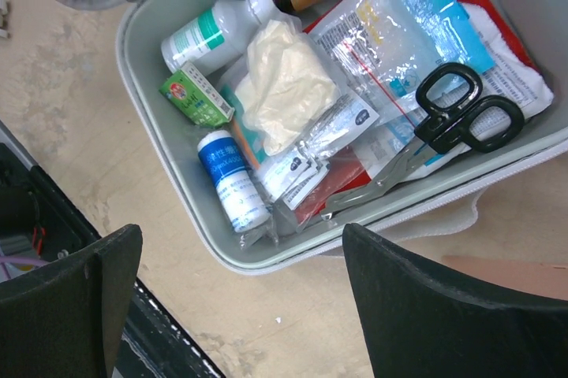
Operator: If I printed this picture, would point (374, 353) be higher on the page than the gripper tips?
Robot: no
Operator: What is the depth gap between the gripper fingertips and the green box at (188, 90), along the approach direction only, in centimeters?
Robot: 15.5
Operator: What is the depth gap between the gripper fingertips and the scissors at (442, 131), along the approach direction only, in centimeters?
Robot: 8.5
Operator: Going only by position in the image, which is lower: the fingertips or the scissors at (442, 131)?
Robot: the fingertips
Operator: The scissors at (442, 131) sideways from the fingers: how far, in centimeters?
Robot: right 12.7
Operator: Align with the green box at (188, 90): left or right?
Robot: left
